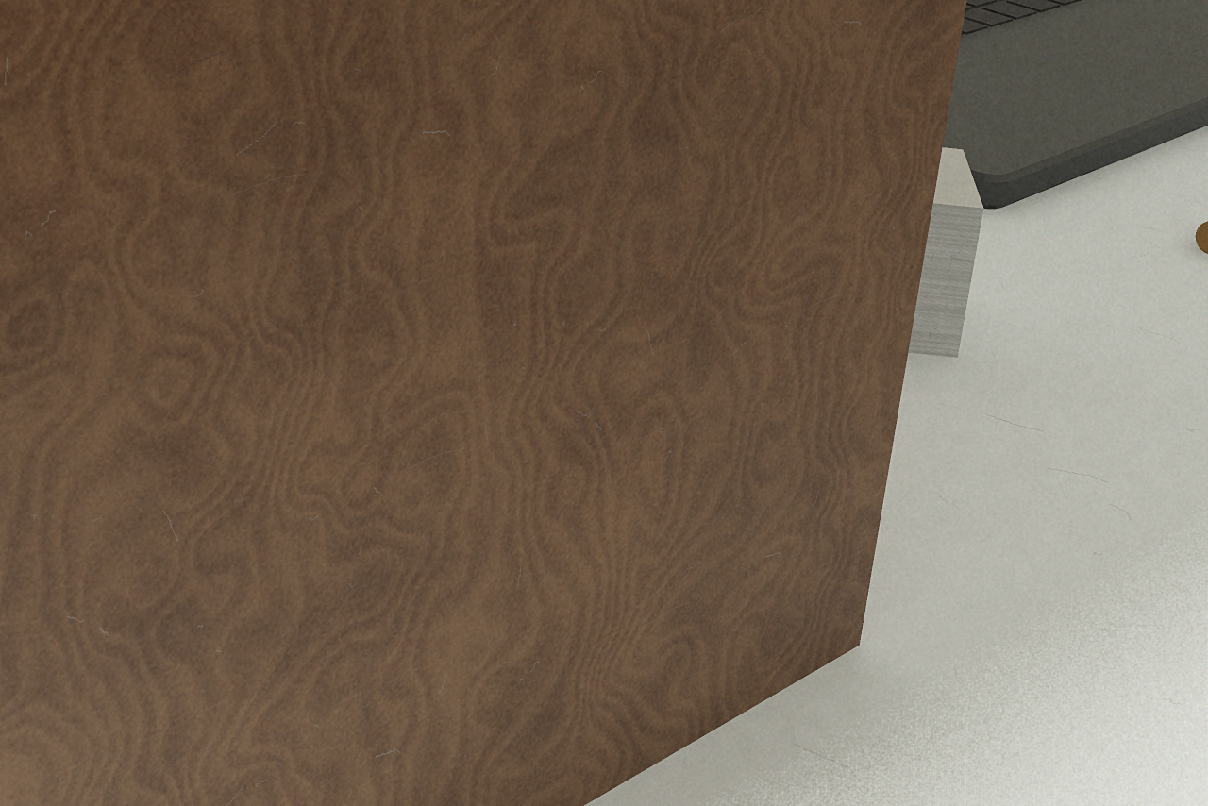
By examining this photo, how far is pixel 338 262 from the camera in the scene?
1.236ft

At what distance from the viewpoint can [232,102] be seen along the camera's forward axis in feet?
1.142

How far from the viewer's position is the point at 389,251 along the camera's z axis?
1.263ft

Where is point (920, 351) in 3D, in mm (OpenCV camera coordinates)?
(89, -14, 710)

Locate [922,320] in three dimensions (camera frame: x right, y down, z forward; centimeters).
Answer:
(8.9, -2.3, 70.6)

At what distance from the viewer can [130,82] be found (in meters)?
0.332

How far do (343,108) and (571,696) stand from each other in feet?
0.479

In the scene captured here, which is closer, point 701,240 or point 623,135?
point 623,135

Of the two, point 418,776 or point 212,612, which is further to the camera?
point 418,776

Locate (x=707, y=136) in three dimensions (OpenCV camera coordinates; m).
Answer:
(0.018, -0.047, 0.441)

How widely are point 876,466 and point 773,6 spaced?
0.125 metres

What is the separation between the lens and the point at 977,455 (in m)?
0.652

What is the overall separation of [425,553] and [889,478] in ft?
0.781

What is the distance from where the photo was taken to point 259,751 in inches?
15.85

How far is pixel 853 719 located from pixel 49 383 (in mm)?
236

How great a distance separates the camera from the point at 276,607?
39.3 cm

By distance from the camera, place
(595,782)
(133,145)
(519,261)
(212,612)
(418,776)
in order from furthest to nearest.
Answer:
(595,782) > (418,776) > (519,261) > (212,612) > (133,145)

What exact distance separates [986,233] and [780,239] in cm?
34.8

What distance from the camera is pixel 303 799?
416 mm

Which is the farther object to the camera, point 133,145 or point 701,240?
point 701,240

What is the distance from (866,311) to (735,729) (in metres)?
0.090

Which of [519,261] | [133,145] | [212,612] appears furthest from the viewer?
[519,261]

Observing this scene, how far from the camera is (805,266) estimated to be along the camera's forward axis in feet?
1.581
